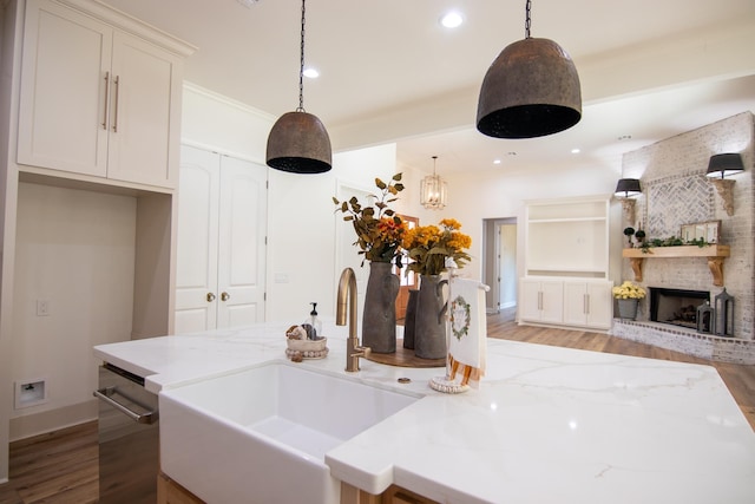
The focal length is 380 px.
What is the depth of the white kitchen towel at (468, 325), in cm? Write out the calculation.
Endpoints: (469, 279), (465, 385)
True size ≈ 29.2 cm
Size in the image = √((469 - 465)² + (385 - 279)²) = 106 px
Distance = focal length × true size / size in the image = 380 × 29.2 / 106 = 104.7 cm
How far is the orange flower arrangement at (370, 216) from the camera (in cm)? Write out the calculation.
Endpoints: (398, 172), (398, 267)
True size ≈ 37.6 cm
Size in the image = 267 - 172 = 95 px
Distance = focal length × true size / size in the image = 380 × 37.6 / 95 = 150.4 cm
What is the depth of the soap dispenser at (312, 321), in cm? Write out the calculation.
Endpoints: (310, 302), (318, 339)
True size ≈ 15.6 cm
Size in the image = √((318 - 310)² + (339 - 302)²) = 38 px
Distance = focal length × true size / size in the image = 380 × 15.6 / 38 = 156.0 cm
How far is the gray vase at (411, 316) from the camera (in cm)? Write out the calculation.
Endpoints: (412, 289), (408, 349)
True size ≈ 25.5 cm
Size in the image = √((412 - 408)² + (349 - 289)²) = 60 px
Distance = focal length × true size / size in the image = 380 × 25.5 / 60 = 161.5 cm
